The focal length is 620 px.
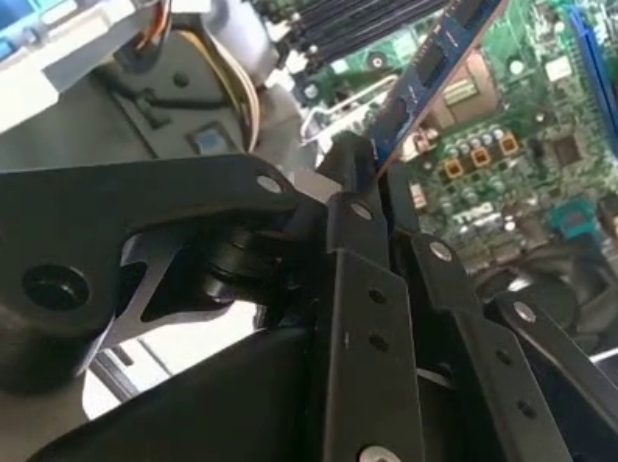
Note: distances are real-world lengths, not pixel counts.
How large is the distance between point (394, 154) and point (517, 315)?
0.169 ft

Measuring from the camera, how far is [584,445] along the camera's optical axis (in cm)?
9.5

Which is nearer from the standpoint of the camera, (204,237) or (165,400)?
(165,400)

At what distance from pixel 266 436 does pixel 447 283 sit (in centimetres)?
5.0

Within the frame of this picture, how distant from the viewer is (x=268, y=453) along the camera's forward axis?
0.228ft

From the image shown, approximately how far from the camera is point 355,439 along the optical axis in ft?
0.219

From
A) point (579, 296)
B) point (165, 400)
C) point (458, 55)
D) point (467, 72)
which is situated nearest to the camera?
point (165, 400)

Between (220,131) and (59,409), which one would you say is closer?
(59,409)

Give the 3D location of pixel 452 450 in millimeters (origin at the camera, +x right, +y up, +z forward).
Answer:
(18, -28, 79)

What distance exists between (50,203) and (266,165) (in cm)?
4.5

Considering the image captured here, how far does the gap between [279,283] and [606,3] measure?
0.308 metres

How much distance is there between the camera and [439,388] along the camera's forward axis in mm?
89

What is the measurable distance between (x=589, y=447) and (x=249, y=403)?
0.183 feet

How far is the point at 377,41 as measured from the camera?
0.349 m

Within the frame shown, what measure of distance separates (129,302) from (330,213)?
3.9 centimetres

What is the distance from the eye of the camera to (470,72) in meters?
0.352

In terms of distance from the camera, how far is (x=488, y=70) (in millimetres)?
353

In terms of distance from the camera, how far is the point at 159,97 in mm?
386

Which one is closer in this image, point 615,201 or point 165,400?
point 165,400

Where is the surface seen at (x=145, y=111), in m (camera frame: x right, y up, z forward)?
(-0.103, 0.076, 0.391)

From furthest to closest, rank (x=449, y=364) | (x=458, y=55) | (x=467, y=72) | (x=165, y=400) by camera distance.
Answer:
(x=467, y=72)
(x=458, y=55)
(x=449, y=364)
(x=165, y=400)

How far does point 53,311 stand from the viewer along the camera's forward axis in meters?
0.069

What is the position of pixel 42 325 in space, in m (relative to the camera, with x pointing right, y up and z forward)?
(-0.028, -0.010, 0.067)
